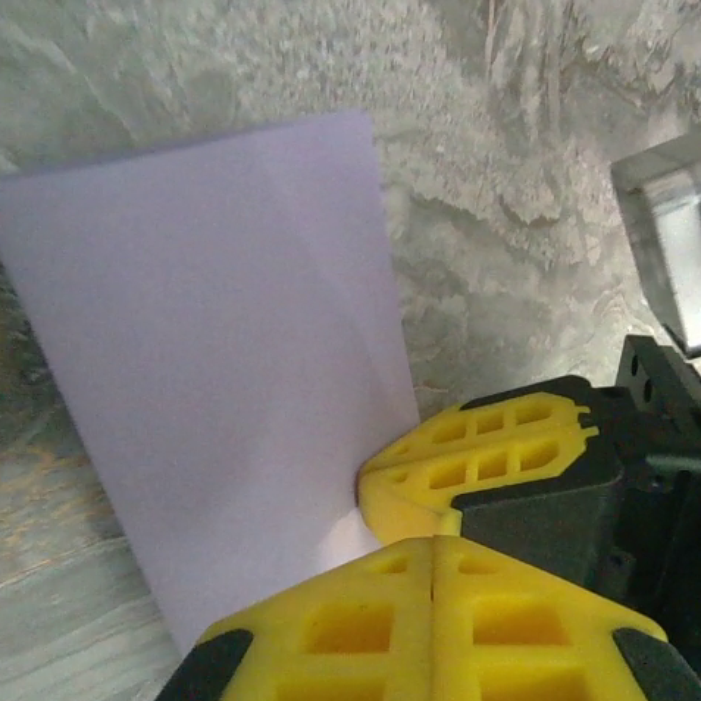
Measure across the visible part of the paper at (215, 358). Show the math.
Real size ≈ 8.3 cm
Opposite edges: (76, 421), (392, 279)
Size in pixels = sqrt((392 - 76)^2 + (421 - 279)^2) = 346 px
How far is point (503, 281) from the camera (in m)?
0.199
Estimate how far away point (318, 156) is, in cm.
13.4
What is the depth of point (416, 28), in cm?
14.8
